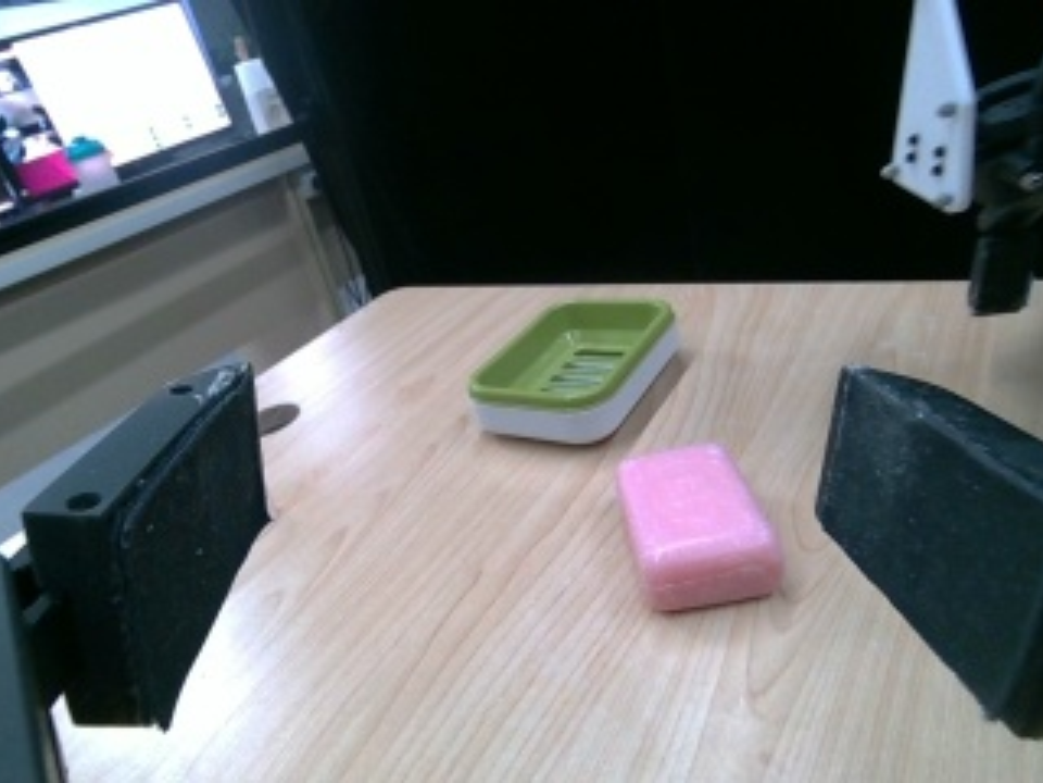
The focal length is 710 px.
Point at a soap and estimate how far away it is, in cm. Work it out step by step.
Pixel: (699, 526)
Opposite edges: (631, 544), (760, 512)
Size in pixels = sqrt((760 - 631)**2 + (544 - 512)**2) = 133 px
Actual size ~ 5.2 cm
Distance from the camera = focal length * actual size / size in pixels = 710 * 5.2 / 133 = 27.8 cm
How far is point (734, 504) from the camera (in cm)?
28.5
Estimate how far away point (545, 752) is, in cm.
24.7
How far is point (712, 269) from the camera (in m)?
0.872
